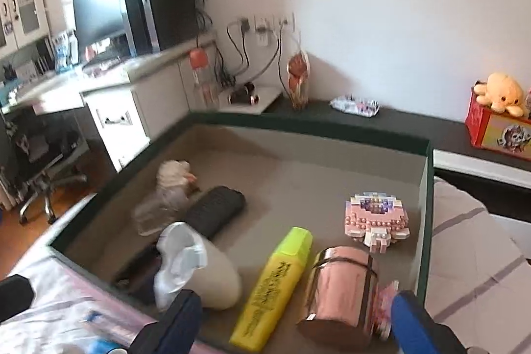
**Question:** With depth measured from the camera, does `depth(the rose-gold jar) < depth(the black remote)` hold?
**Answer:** yes

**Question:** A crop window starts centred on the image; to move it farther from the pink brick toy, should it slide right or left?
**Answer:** left

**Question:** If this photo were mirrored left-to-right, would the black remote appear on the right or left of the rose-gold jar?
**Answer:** right

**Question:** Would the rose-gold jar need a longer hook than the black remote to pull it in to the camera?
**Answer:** no

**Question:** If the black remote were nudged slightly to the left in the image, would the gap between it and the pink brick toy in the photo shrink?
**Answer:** no

